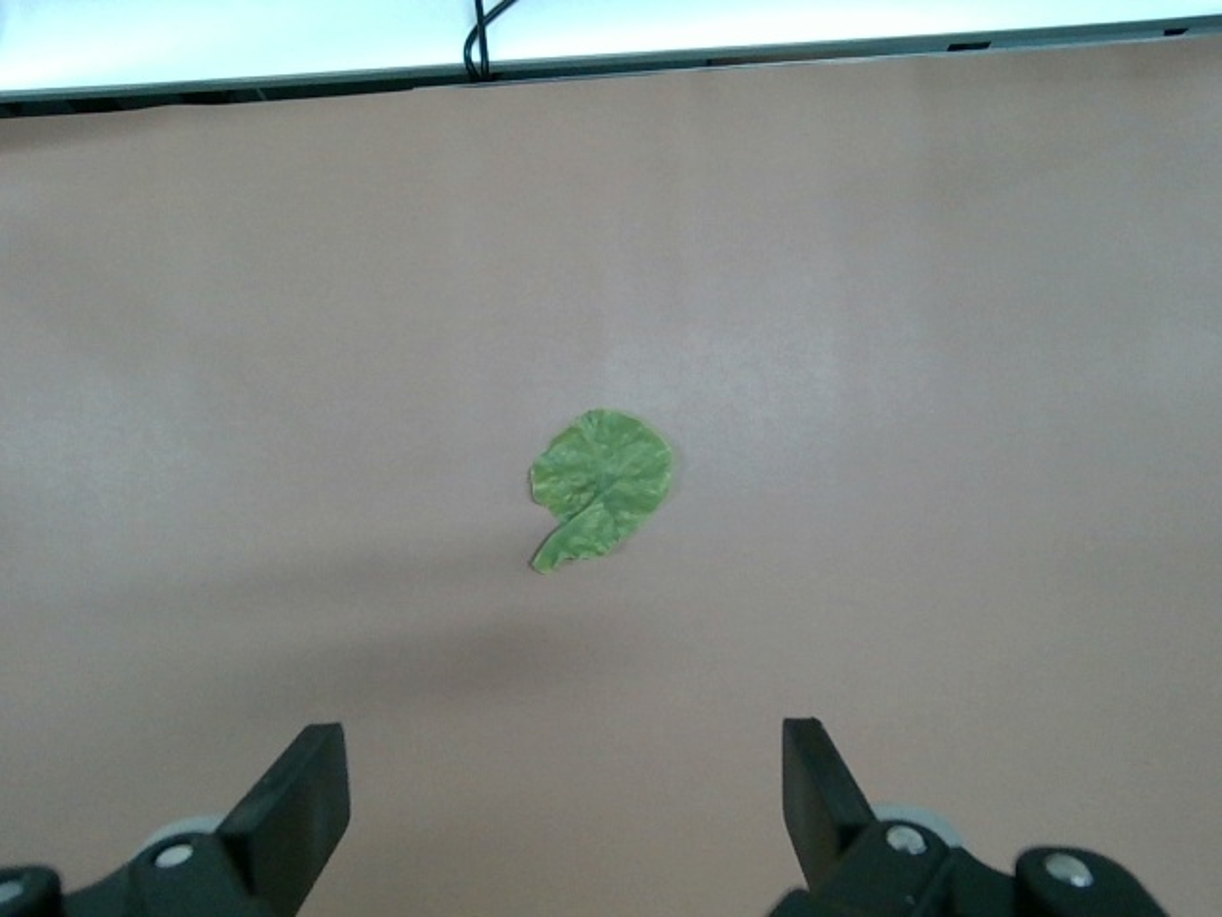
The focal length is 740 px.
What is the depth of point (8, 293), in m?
0.605
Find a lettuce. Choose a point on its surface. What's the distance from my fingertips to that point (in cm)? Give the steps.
Where the fingertips would meet: pixel (566, 730), depth: about 16.4 cm
Lettuce: pixel (606, 488), depth: about 62.1 cm
Forward = object depth - fingertip depth = 62.1 - 16.4 = 45.7 cm
Right of the fingertips: about 0.3 cm
Down from the fingertips: about -3.8 cm
Total distance = sqrt(forward^2 + right^2 + down^2) = sqrt(45.7^2 + 0.3^2 + (-3.8)^2) = 45.9 cm
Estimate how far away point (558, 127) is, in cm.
62.0
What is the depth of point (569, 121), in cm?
62.0
